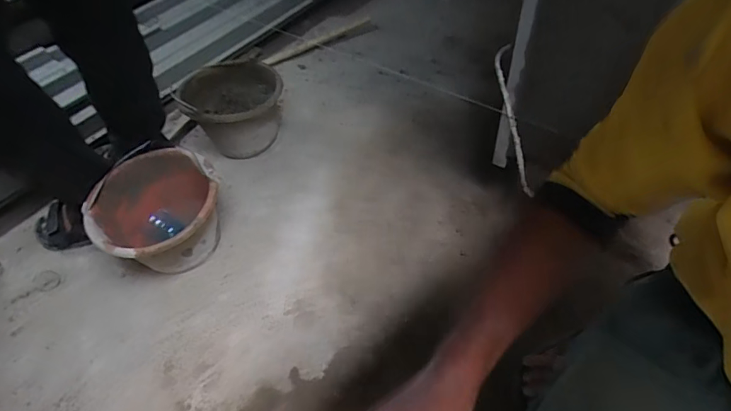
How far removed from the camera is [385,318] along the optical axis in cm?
71.1

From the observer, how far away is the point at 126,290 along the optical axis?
814mm

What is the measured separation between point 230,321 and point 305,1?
0.912 metres

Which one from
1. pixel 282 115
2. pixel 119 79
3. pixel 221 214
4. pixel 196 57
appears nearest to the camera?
pixel 119 79

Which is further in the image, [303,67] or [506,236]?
[303,67]

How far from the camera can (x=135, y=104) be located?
31.49 inches

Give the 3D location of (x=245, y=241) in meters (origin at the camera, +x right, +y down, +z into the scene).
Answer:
(-0.247, 0.073, 0.862)

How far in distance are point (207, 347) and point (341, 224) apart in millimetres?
332

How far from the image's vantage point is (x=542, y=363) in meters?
0.651

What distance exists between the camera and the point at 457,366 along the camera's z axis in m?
0.324

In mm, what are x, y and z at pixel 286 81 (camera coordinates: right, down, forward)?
(-214, -336, 1131)

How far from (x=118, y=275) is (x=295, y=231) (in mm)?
361

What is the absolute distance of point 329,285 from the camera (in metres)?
0.773

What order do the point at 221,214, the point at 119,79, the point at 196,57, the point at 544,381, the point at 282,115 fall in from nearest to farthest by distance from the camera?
the point at 544,381
the point at 119,79
the point at 221,214
the point at 282,115
the point at 196,57

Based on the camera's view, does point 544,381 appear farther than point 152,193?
No

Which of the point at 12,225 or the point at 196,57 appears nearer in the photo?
the point at 12,225

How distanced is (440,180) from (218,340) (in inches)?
21.04

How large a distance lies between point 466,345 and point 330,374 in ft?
1.348

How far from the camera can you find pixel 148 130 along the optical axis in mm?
856

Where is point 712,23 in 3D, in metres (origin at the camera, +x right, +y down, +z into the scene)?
(0.160, -0.084, 0.194)

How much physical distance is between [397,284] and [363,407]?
0.217 meters

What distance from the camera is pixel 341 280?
77.5cm

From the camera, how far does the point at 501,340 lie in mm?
337
